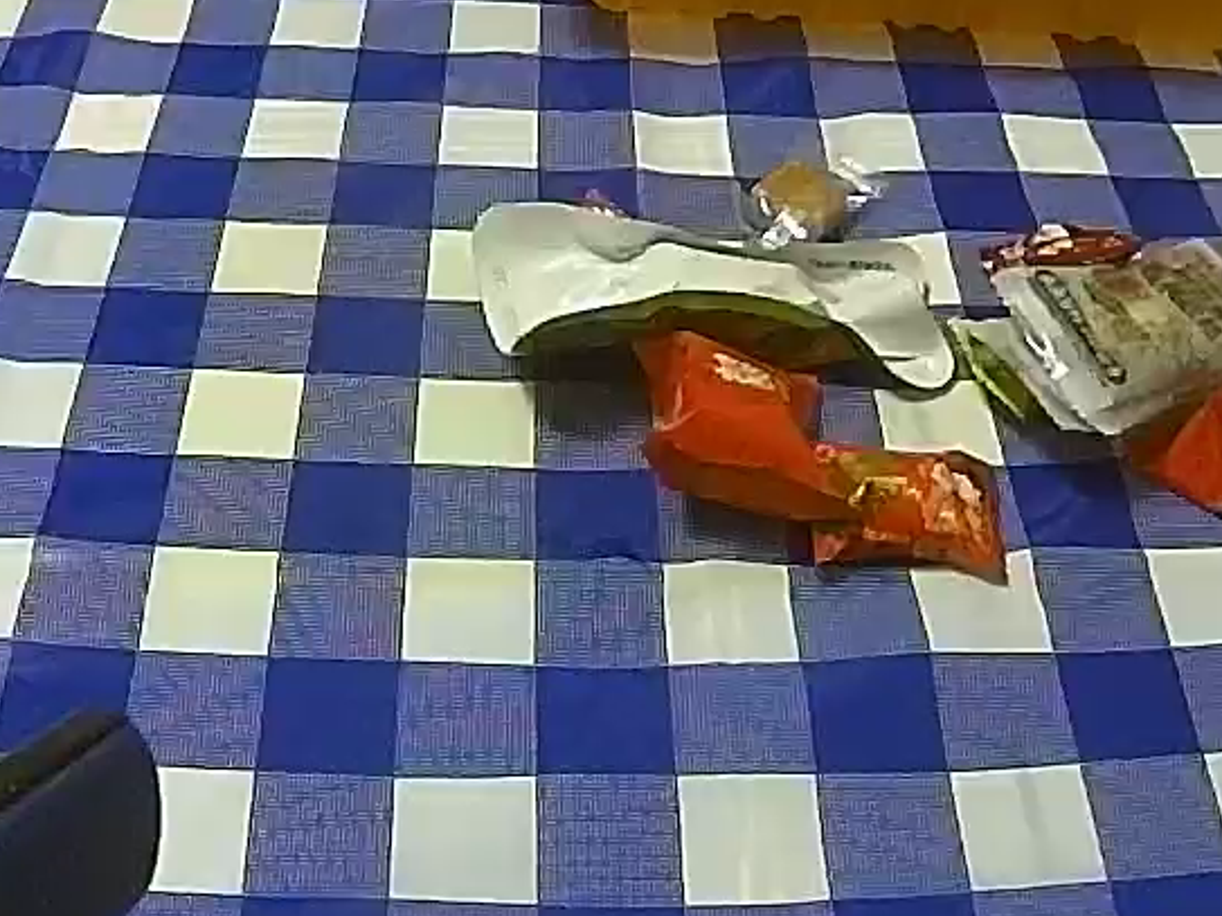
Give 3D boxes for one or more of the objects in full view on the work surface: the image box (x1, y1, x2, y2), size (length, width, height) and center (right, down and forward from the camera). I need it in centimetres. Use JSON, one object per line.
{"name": "red snack packet", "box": [635, 331, 851, 524], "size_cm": [4.7, 4.2, 2.9], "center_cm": [2.8, -0.6, 37.3]}
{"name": "white snack wrapper", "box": [473, 200, 956, 394], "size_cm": [11.3, 3.9, 2.7], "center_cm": [2.5, -3.9, 40.5]}

